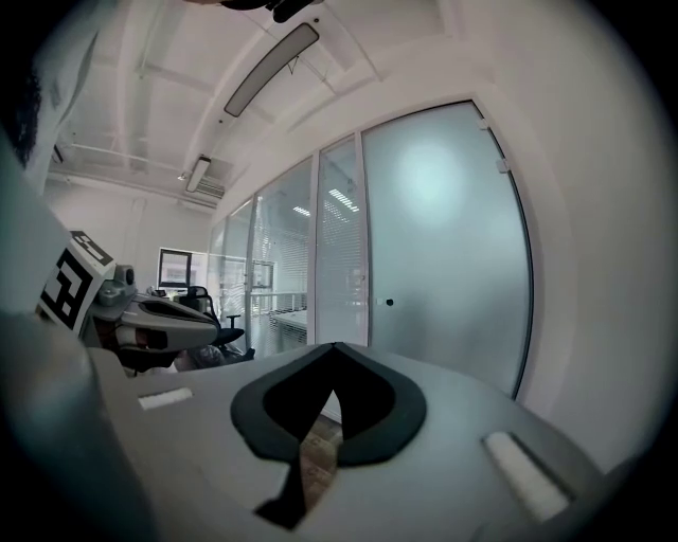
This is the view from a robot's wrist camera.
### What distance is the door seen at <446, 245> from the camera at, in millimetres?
696 millimetres

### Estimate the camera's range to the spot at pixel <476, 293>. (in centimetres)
59.8 centimetres

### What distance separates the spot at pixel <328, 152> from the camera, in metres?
1.170 metres

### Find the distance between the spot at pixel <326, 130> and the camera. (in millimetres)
1210 millimetres

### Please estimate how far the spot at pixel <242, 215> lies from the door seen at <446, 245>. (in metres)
2.358 metres

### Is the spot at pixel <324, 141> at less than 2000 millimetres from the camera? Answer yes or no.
yes

